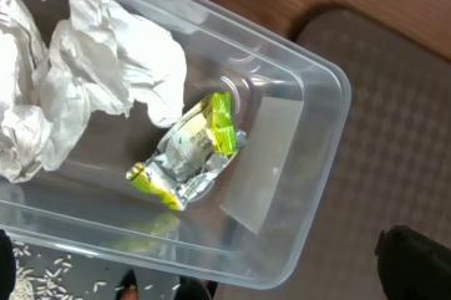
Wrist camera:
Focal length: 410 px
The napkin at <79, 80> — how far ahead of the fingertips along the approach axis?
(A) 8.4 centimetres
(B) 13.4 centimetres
(B)
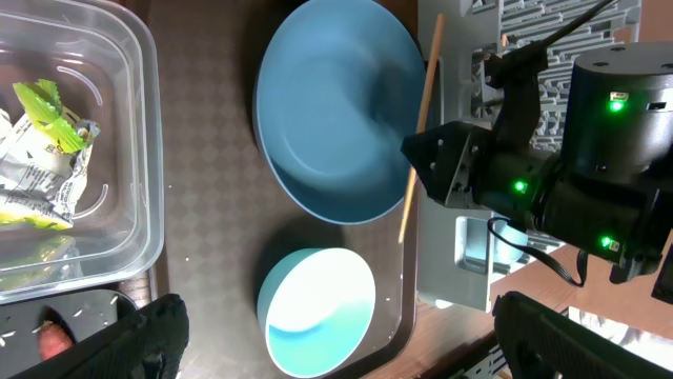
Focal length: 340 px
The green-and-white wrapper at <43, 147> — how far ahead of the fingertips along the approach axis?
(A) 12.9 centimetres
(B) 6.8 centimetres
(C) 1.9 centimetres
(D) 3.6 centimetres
(A)
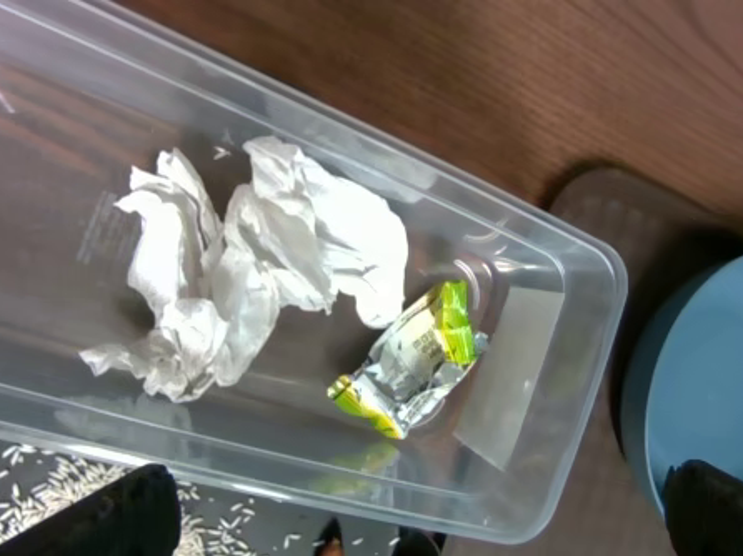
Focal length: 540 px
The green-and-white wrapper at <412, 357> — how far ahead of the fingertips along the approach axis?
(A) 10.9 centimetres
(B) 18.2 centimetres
(B)
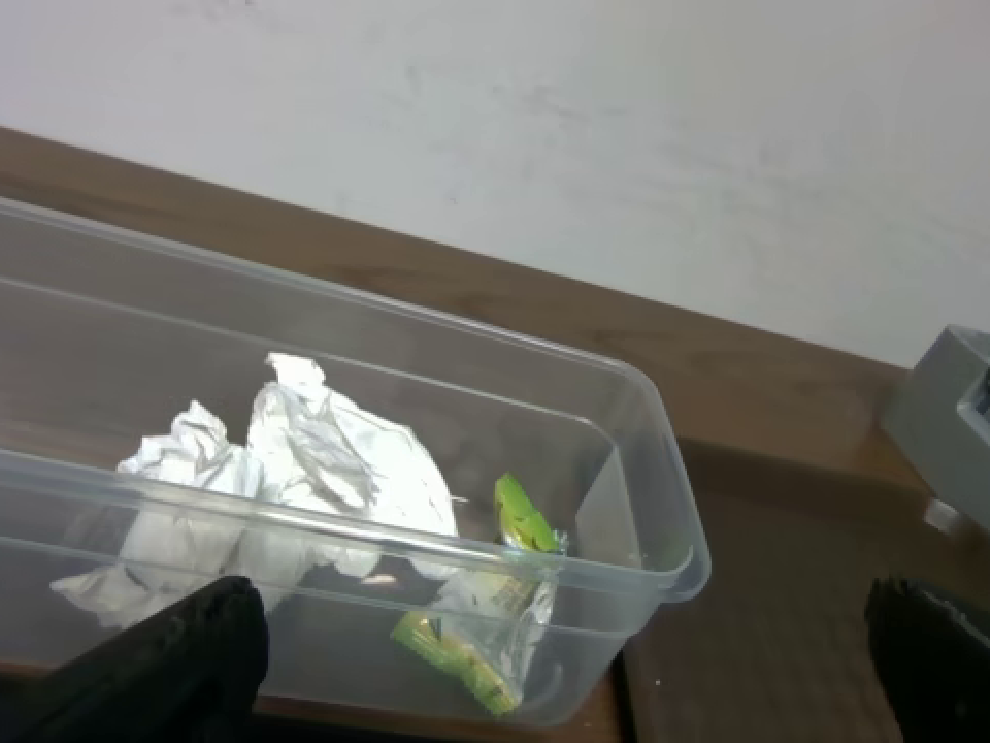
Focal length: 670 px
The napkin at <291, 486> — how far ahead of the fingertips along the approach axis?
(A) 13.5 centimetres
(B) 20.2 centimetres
(A)
